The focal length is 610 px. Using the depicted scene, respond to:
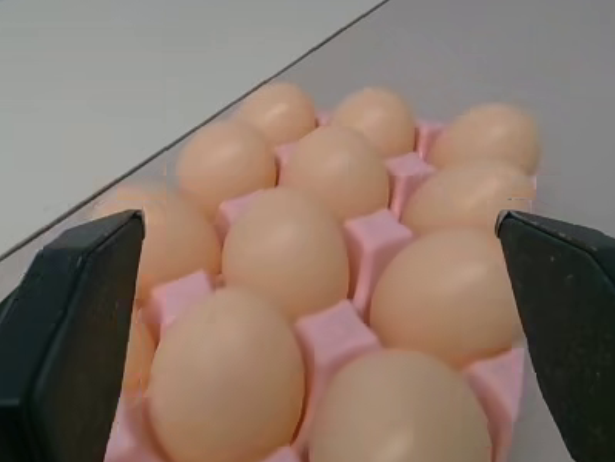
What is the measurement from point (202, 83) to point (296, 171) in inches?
7.81

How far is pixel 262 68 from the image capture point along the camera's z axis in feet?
1.300

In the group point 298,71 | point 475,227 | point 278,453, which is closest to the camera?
point 278,453

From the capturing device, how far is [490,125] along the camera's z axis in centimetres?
23.2

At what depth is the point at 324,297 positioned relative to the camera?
0.170 meters

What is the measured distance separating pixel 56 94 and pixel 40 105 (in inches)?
0.65

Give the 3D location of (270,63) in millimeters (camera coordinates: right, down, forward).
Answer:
(-25, -112, 401)

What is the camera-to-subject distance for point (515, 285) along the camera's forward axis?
0.332ft

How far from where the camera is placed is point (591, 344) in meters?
0.080

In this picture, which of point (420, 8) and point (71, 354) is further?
point (420, 8)

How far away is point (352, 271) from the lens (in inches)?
7.30

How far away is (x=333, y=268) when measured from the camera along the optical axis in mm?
174

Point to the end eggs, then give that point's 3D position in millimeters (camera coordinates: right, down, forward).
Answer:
(227, 376), at (-18, 33, 138)

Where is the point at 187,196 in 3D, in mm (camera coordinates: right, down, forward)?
(-44, -13, 218)

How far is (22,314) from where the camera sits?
2.63 inches

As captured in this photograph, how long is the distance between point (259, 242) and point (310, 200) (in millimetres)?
23

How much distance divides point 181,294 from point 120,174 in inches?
5.71

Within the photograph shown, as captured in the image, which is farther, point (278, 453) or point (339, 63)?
point (339, 63)
